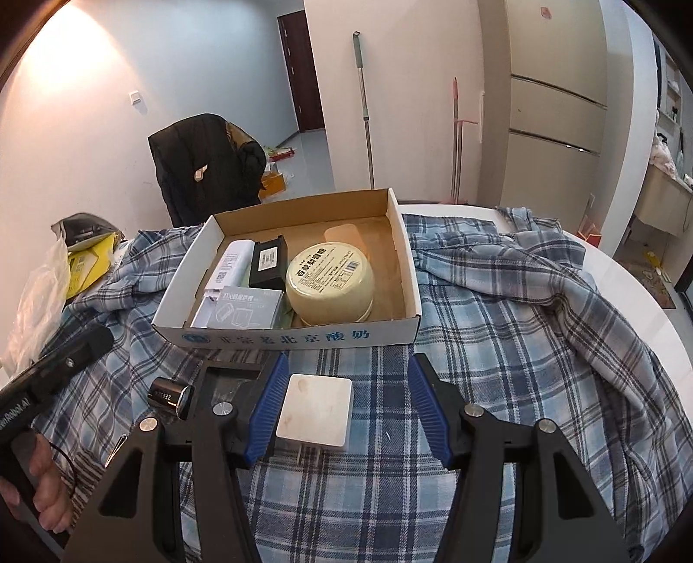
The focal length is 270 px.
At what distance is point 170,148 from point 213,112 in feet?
4.357

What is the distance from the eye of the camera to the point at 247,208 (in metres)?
0.314

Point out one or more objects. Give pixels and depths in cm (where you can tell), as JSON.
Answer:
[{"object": "cardboard box", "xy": [407, 260], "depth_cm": 21.3}, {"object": "white round table", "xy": [641, 295]}, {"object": "white plug adapter", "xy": [316, 409], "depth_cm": 15.9}, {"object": "black jacket", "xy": [204, 169], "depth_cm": 115.3}, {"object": "grey packet", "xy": [245, 310], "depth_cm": 21.9}, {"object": "blue plaid cloth", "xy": [520, 347], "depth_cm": 18.7}]

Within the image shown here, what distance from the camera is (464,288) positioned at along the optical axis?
24.0 cm

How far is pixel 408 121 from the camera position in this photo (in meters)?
1.267

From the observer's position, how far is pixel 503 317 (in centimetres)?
21.0

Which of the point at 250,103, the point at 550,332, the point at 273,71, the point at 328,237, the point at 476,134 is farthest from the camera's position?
the point at 273,71

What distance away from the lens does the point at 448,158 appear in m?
1.361

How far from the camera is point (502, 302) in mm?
220

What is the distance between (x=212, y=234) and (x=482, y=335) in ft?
1.089

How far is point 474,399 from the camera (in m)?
0.166

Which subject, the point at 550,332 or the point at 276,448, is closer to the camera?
the point at 276,448

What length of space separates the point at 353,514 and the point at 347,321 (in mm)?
142

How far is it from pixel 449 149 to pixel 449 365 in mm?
1526

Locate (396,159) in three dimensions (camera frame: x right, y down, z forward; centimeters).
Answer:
(30.5, -78.1, 145.3)

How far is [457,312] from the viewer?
225mm

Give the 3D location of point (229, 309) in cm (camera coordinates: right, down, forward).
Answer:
(-10.3, 1.8, 22.1)

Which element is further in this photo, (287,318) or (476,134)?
(476,134)
